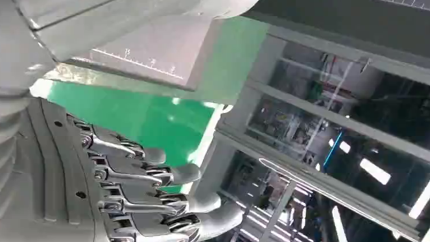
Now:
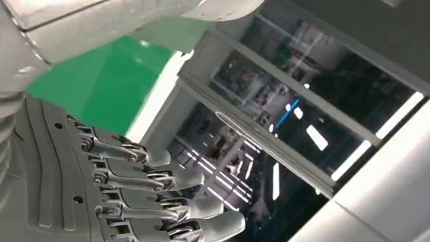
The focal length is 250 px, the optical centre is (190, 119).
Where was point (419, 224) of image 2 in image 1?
out of view
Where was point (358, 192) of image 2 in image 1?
out of view
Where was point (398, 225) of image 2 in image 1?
out of view
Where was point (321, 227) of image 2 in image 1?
out of view
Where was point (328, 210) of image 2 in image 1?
out of view
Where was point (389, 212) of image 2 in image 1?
out of view
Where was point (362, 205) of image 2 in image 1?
out of view
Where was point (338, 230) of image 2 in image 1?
out of view
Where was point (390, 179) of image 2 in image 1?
out of view
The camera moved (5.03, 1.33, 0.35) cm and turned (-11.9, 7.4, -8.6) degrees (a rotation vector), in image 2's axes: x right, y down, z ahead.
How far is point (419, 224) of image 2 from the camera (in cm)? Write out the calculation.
Match in image 1: out of view, so can't triangulate
Depth ≈ 215.1 cm
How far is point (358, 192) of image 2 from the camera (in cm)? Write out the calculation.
Match in image 1: out of view, so can't triangulate
Depth ≈ 230.0 cm
